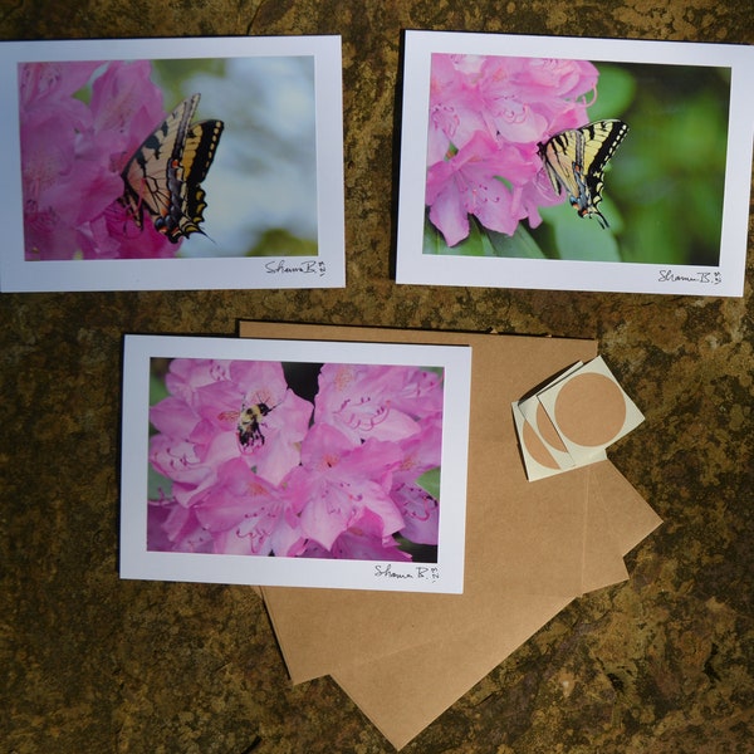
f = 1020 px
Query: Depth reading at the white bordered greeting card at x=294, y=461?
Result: 21.0 inches
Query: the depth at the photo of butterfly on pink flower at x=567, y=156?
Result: 20.7 inches
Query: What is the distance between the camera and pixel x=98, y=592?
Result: 21.4 inches
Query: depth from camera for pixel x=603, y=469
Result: 21.2 inches
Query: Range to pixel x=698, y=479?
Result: 21.4 inches
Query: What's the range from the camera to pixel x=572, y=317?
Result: 21.2 inches
